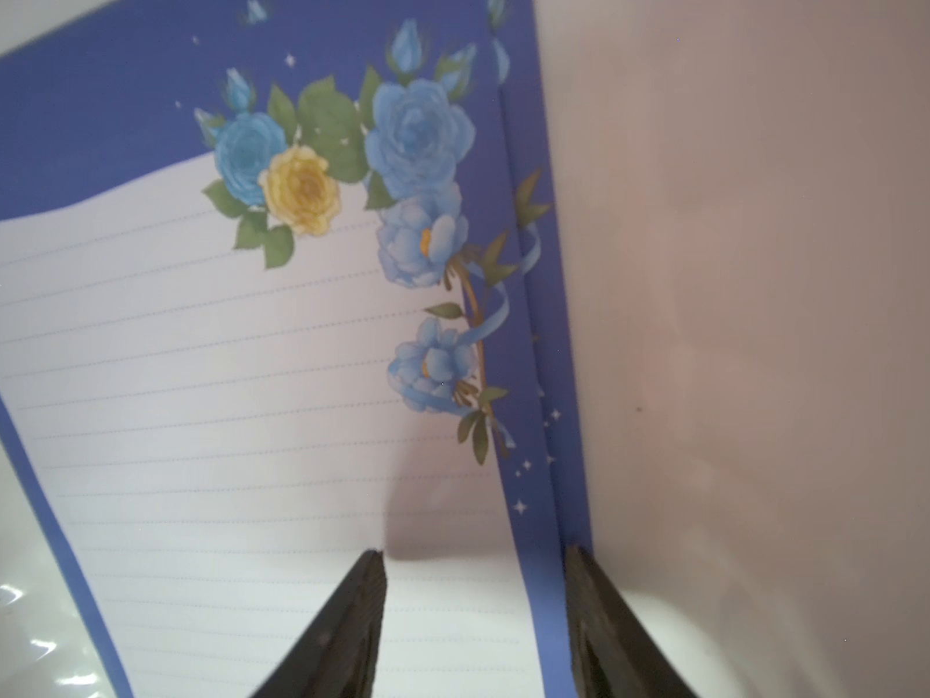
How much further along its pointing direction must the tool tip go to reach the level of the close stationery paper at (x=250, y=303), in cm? 2.6 centimetres.
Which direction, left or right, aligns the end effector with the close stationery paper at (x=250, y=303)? Left.
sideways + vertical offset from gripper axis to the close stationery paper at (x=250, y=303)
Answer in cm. 5.6 centimetres to the left, 5.5 centimetres up.
